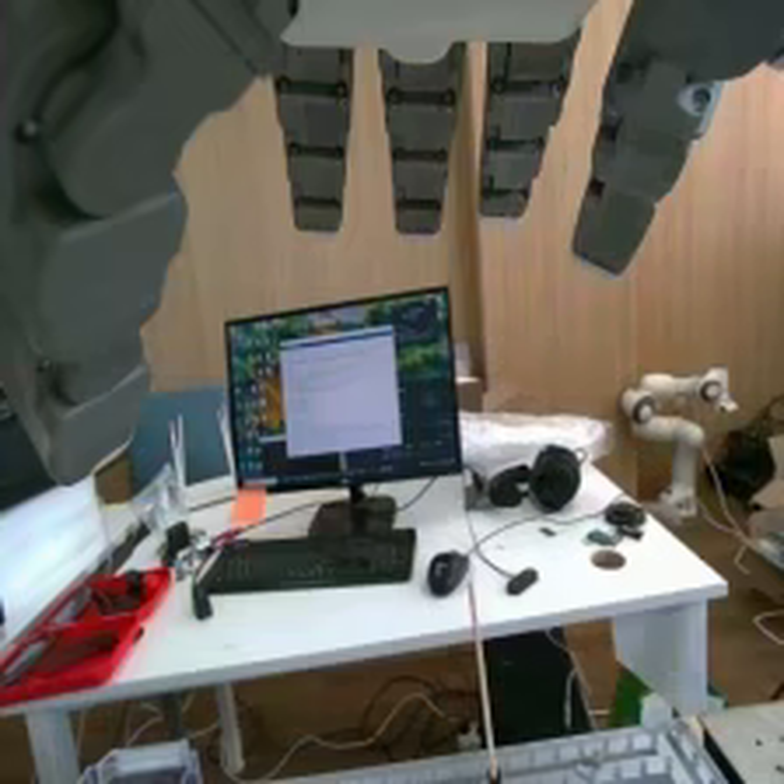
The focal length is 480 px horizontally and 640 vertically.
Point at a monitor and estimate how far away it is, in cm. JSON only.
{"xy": [351, 397], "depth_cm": 110.4}
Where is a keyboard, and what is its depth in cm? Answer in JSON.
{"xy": [369, 558], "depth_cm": 96.3}
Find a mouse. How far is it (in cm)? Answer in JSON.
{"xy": [446, 568], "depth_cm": 86.0}
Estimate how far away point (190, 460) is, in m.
2.529
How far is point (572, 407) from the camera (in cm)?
268.5
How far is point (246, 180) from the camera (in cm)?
275.9
